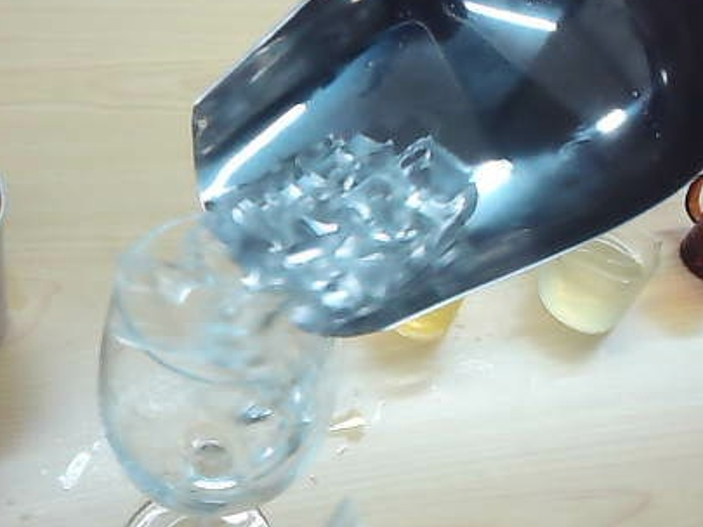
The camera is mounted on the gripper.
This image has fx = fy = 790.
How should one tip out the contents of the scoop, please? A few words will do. Slowly and gently, to avoid spills.
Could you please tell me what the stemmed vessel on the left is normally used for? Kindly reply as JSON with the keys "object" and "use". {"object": "stemmed vessel", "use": "serving and drinking beverages"}
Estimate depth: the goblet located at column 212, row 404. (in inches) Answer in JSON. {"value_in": 9.2}
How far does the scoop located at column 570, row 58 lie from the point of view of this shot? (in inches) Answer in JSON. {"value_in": 10.2}
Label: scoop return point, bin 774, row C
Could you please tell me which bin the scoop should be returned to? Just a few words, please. Bin 774.
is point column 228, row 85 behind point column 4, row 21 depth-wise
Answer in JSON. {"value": false}
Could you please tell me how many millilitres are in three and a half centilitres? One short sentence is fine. Three and a half centilitres is 35 millilitres.
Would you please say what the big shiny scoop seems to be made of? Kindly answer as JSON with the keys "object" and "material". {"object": "scoop", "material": "metal"}
